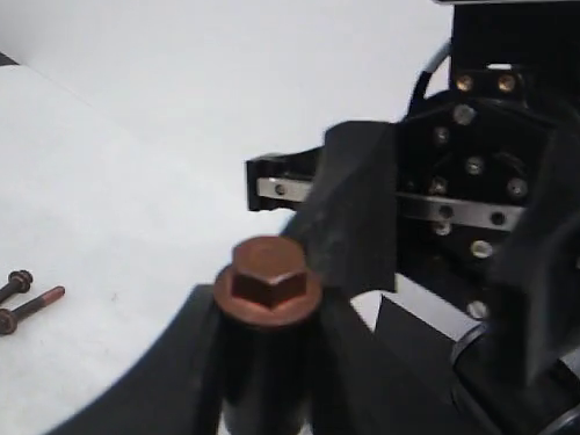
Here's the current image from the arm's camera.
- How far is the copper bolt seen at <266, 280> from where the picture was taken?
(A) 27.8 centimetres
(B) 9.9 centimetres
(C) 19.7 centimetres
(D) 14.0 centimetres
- (B) 9.9 centimetres
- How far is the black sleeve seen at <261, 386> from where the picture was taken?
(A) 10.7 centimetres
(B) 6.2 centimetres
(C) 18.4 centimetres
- (A) 10.7 centimetres
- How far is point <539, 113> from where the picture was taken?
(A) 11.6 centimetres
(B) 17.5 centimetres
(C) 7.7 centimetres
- (B) 17.5 centimetres
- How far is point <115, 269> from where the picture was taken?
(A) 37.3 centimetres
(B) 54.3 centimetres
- (B) 54.3 centimetres
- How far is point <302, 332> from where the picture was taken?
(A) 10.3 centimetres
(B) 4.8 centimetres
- (A) 10.3 centimetres
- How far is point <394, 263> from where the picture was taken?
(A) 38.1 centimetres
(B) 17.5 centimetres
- (B) 17.5 centimetres
